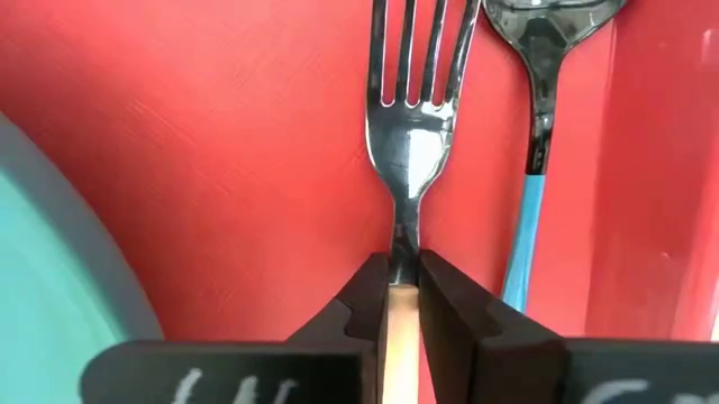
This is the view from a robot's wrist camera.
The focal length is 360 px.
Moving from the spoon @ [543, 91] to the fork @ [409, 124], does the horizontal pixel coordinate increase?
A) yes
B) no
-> B
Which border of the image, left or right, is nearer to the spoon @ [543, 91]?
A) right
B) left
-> A
